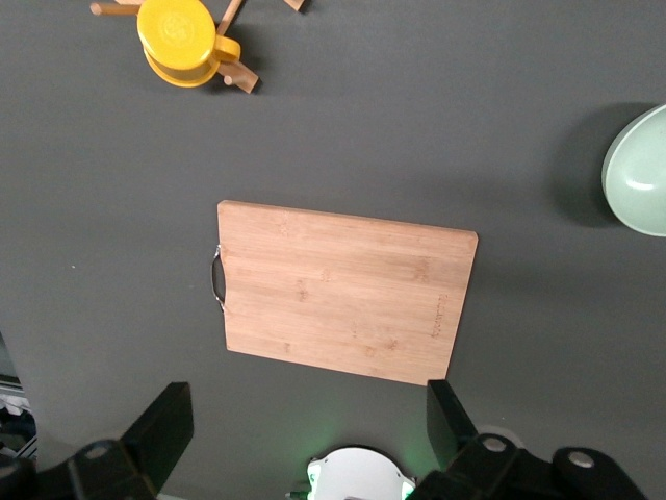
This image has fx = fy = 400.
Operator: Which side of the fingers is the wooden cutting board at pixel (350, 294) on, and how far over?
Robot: Best guess: 0.028 meters right.
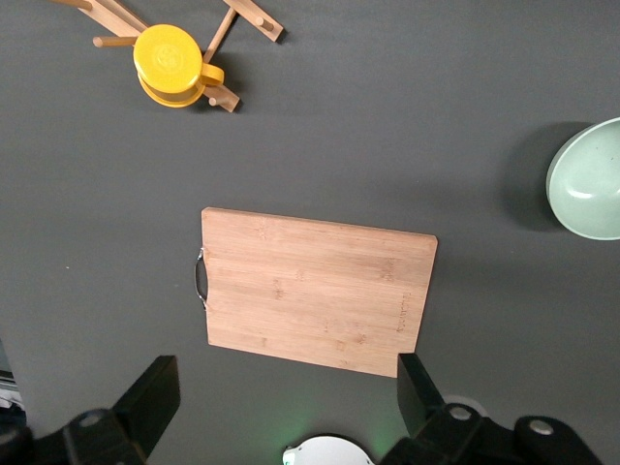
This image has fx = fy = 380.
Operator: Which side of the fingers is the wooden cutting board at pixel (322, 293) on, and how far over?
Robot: Best guess: 0.023 meters right.
